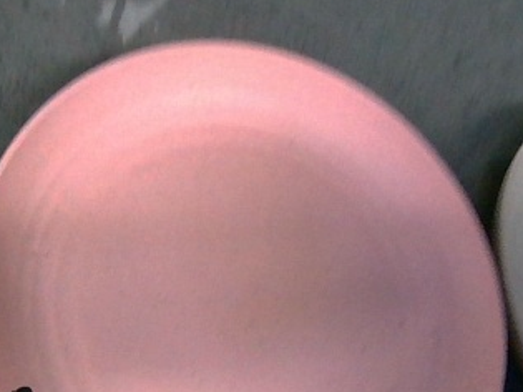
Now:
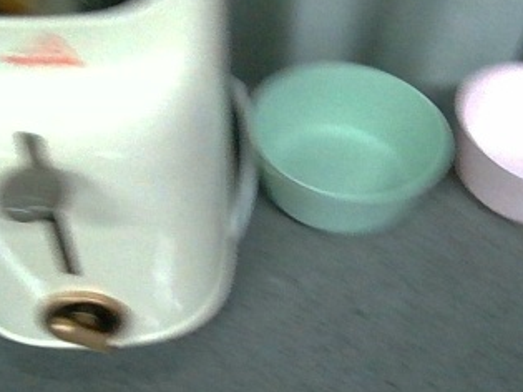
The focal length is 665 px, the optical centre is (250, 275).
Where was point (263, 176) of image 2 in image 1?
out of view
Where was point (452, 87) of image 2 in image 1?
out of view
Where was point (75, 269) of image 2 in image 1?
out of view
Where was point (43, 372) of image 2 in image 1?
out of view
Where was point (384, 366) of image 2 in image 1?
out of view
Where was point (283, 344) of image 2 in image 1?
out of view
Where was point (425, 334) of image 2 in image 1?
out of view
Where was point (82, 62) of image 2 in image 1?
out of view
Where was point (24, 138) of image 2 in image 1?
out of view
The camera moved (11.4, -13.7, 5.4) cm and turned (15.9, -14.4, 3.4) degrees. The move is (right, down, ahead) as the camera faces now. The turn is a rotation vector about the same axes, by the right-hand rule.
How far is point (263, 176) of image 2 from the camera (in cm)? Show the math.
Same point in image 1: out of view, so can't triangulate
Estimated depth ≈ 41.1 cm
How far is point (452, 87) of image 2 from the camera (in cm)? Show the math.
Same point in image 1: out of view, so can't triangulate
Estimated depth ≈ 50.1 cm
